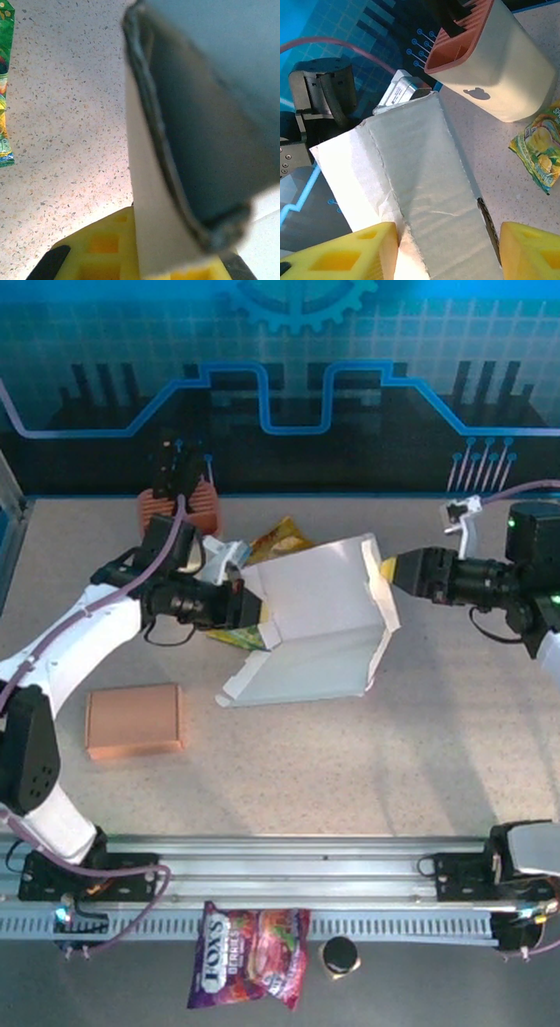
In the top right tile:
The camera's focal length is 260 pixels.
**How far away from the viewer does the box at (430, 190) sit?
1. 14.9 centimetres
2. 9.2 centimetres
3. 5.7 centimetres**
2. 9.2 centimetres

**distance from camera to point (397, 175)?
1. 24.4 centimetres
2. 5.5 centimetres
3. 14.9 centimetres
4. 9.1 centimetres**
4. 9.1 centimetres

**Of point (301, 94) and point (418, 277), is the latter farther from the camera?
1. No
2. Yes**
1. No

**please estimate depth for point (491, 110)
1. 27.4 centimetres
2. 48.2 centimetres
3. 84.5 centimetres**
2. 48.2 centimetres

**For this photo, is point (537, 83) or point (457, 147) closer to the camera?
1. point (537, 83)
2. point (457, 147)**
2. point (457, 147)

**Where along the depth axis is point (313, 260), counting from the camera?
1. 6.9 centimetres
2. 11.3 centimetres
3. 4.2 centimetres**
1. 6.9 centimetres

